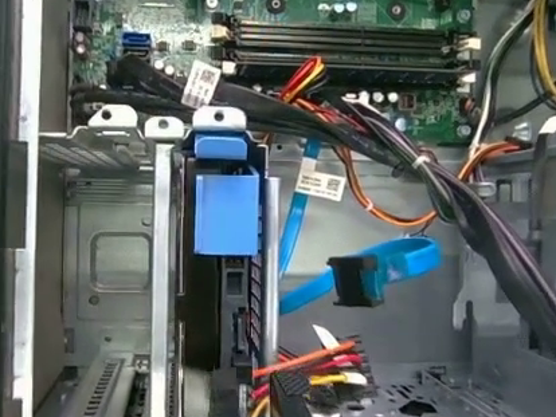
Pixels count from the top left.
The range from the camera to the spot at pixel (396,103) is 32.7 cm.
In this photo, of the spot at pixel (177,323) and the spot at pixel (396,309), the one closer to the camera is the spot at pixel (177,323).
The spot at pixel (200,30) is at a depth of 30.8 cm.
